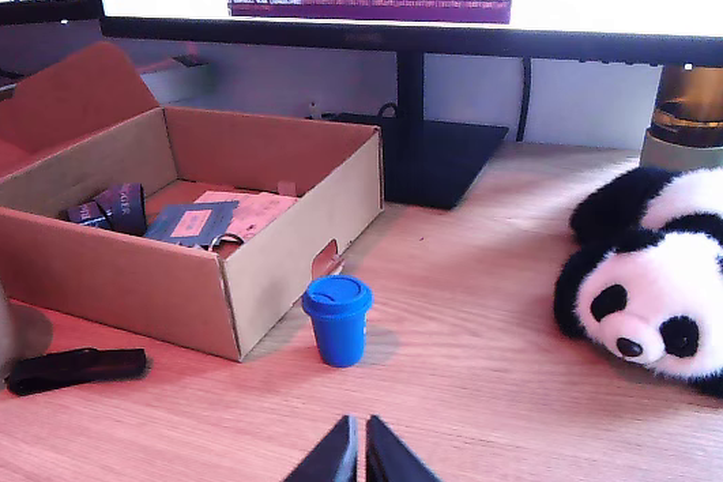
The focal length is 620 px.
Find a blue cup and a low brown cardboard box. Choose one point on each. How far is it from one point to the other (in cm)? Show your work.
Blue cup: at (336, 301), depth ≈ 31.5 cm
Low brown cardboard box: at (195, 298), depth ≈ 32.7 cm
Offset across the image ≈ 7.5 cm
Depth offset = 32.7 - 31.5 = 1.2 cm
Distance = √(offset across the image² + depth offset²) = √(7.5² + 1.2²) = 7.6 cm
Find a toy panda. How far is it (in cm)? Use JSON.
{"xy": [670, 281], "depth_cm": 28.5}
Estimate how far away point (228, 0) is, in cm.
51.6
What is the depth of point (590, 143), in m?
0.584
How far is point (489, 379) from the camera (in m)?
0.322
